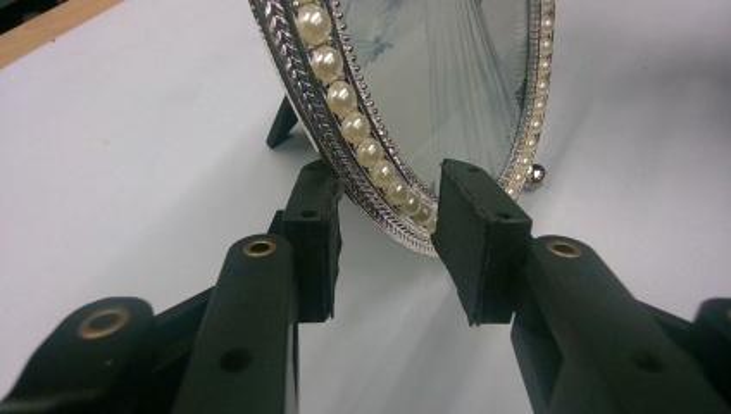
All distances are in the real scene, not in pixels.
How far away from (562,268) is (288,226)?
5.4 cm

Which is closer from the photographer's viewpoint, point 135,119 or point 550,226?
point 550,226

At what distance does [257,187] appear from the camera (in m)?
0.187

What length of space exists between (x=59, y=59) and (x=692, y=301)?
38.8 cm

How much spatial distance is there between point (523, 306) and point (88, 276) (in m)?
0.177

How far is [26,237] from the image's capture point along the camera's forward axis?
0.177 metres

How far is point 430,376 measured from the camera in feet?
0.437

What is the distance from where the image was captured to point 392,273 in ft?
0.515

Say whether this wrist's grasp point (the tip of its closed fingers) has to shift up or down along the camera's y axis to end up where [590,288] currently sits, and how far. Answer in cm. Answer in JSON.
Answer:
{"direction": "down", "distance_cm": 1.9}

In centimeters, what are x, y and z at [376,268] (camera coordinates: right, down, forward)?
(0.5, 2.6, 15.9)

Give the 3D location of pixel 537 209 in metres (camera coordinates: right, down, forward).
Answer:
(0.078, 0.001, 0.171)

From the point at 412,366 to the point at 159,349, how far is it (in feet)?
0.318

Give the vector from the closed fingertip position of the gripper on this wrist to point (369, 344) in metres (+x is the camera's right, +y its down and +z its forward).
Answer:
(-0.003, 0.056, 0.033)

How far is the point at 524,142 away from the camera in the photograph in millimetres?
155

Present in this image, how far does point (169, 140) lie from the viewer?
21.0 centimetres

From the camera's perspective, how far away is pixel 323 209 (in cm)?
8.3

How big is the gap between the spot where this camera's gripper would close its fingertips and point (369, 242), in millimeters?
62

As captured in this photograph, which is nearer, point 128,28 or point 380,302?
point 380,302

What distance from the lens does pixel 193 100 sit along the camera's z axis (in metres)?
0.228

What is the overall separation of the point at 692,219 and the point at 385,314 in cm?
14.1

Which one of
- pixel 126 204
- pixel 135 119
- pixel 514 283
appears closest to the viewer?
pixel 514 283

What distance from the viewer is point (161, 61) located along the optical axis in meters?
0.255

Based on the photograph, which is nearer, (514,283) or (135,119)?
(514,283)

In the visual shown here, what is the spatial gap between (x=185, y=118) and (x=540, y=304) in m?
0.217

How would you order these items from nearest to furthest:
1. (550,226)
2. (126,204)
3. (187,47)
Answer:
(550,226) → (126,204) → (187,47)

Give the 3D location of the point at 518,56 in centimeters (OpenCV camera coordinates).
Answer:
(5.7, -5.7, 14.0)

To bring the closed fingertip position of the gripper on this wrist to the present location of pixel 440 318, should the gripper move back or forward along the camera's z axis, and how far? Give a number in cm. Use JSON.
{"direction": "forward", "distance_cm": 3.7}
